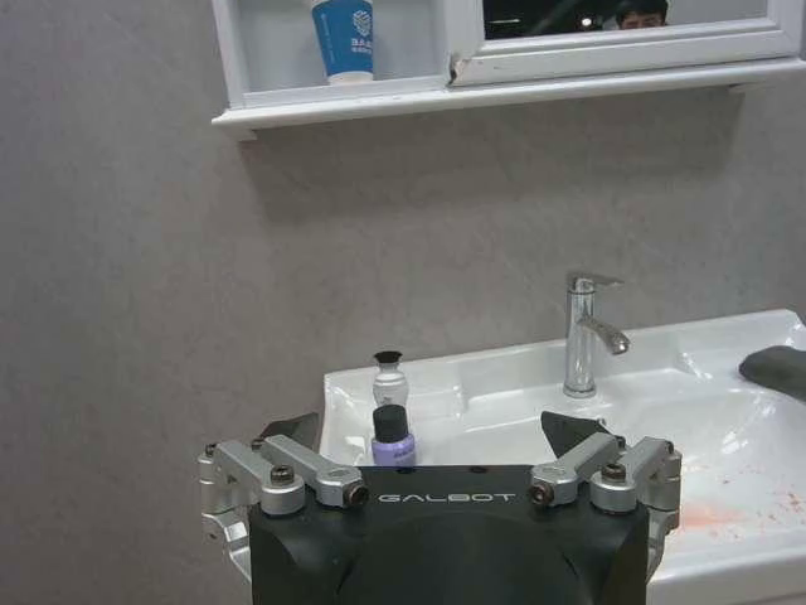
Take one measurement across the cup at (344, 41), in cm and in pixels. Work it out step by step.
Physical span ≈ 6.8 cm
Edge pixels: (318, 42), (371, 41)
Apparent span = sqrt((371 - 318)^2 + (42 - 41)^2) = 53 px
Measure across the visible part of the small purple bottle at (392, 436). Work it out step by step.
Physical span ≈ 3.9 cm
Edge pixels: (374, 436), (412, 436)
Apparent span = 412 - 374 = 38 px
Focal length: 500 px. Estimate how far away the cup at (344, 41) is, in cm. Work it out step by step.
Distance = focal length * physical span / apparent span = 500 * 6.8 / 53 = 64.2 cm
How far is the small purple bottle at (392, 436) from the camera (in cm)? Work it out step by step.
Distance = focal length * physical span / apparent span = 500 * 3.9 / 38 = 51.3 cm
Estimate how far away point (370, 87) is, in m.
0.631
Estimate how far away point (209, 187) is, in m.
0.728
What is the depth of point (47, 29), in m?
0.667
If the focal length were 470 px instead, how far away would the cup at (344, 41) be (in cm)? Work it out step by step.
Distance = focal length * physical span / apparent span = 470 * 6.8 / 53 = 60.3 cm
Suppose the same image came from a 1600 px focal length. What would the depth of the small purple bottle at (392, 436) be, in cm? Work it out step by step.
Distance = focal length * physical span / apparent span = 1600 * 3.9 / 38 = 164.2 cm
